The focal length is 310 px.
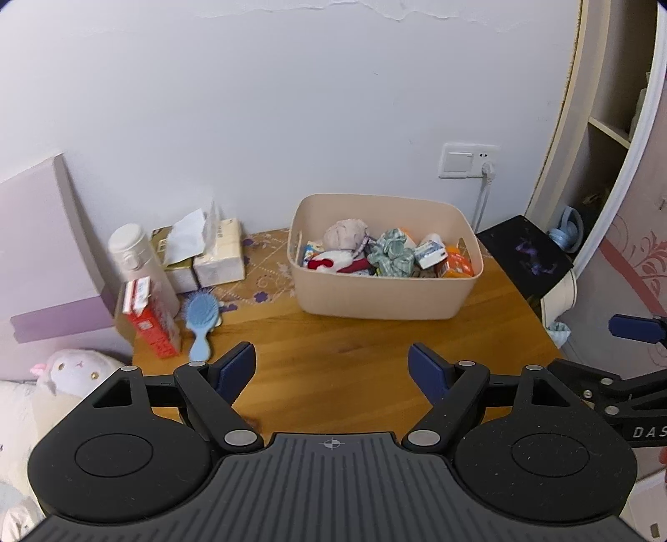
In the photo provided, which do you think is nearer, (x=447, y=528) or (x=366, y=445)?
(x=447, y=528)

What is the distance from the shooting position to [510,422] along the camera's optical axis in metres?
0.061

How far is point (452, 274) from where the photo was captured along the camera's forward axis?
443mm

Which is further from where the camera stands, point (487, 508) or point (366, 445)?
point (366, 445)

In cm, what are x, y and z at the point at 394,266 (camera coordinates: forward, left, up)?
(46.0, -8.7, 2.4)

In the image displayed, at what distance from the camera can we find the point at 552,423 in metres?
0.056

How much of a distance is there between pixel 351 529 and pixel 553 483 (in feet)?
0.130

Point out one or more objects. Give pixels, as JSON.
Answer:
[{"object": "wooden table", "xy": [354, 355]}, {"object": "blue hairbrush", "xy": [201, 323]}, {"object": "filled beige bin", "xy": [386, 292]}]

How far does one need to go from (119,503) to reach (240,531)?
0.024m

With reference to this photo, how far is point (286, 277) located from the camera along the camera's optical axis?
1.708 ft

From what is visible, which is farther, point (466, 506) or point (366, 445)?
point (366, 445)

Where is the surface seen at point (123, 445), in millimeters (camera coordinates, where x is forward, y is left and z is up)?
(49, 47, -36)

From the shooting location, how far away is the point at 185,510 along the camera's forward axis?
0.123 feet

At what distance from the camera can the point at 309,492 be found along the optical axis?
0.046 meters

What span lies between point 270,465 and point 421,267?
446 mm

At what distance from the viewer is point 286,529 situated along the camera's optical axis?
3.7 cm

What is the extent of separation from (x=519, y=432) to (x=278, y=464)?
54 mm

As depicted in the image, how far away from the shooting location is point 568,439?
0.161ft
